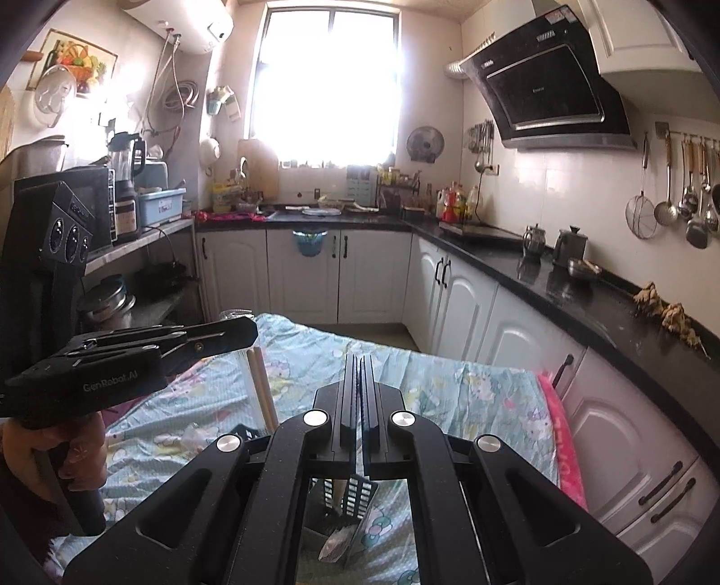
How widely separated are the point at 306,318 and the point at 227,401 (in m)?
1.24

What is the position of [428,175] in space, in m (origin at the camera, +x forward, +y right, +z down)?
(1.915, 0.538, -0.910)

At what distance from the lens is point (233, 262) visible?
1466mm

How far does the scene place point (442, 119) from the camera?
1.77 meters

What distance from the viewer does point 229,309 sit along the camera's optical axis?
1.58 meters

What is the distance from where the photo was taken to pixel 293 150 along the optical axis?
1.81 m

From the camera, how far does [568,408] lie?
0.47 meters

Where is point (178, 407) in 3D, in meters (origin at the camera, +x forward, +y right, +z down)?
(0.410, -0.339, 0.211)

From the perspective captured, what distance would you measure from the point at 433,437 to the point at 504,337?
82.0 cm

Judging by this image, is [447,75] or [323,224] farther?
[447,75]

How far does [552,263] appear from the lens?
94.1 cm

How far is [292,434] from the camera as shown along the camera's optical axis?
0.228ft

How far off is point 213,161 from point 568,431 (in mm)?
2182

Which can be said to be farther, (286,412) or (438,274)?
(438,274)

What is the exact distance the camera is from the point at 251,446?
0.07 meters

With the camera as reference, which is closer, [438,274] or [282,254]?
[438,274]

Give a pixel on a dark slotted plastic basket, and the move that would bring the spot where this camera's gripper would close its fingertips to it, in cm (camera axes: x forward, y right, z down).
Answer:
[348, 495], offset (11.7, -1.1, 18.3)
